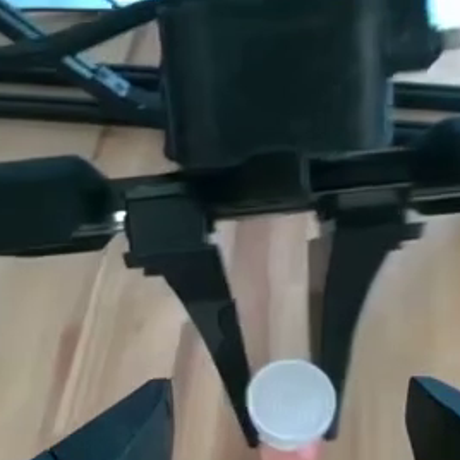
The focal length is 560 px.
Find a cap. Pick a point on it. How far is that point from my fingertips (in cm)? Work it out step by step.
Where the fingertips would meet: pixel (301, 400), depth ~ 10.9 cm
Cap: pixel (290, 404), depth ~ 16.5 cm
Ahead = object depth - fingertip depth = 16.5 - 10.9 = 5.6 cm
Right of the fingertips ~ 0.2 cm
Down from the fingertips ~ 1.1 cm
Straight-line distance = sqrt(ahead**2 + right**2 + down**2) = sqrt(5.6**2 + 0.2**2 + 1.1**2) = 5.7 cm
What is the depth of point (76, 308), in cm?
50.4
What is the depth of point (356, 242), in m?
0.180
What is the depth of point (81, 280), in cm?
51.6
